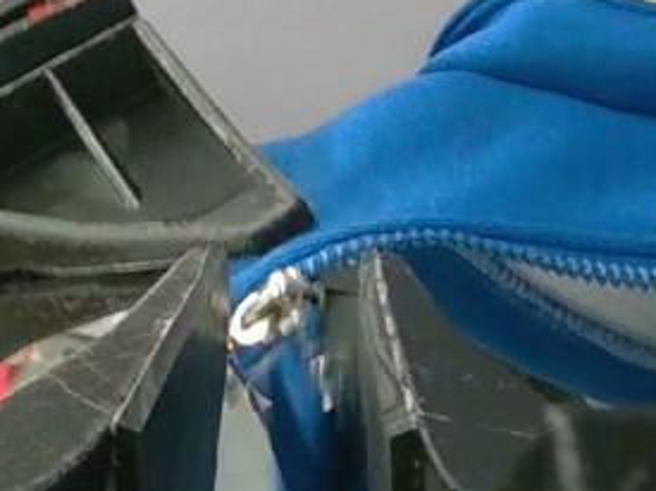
Operator: The spot at x=184, y=404 further away than the spot at x=89, y=406?
Robot: yep
Operator: I'm trying to figure out if the spot at x=153, y=420 or the spot at x=537, y=251 is closer to the camera. Which?
Robot: the spot at x=153, y=420
Operator: In terms of depth, which comes first from the camera: the spot at x=156, y=427 or the spot at x=294, y=213?
Robot: the spot at x=156, y=427
Operator: Is the spot at x=487, y=98 in excess of 4 inches from the lens?
Robot: yep
Operator: Taking depth into account, what's the distance between the spot at x=89, y=406 and the spot at x=487, y=98?
Robot: 5.7 inches
Operator: What is the distance between the spot at x=153, y=420 and the spot at x=294, y=213, measured point to point?
Robot: 3.1 inches
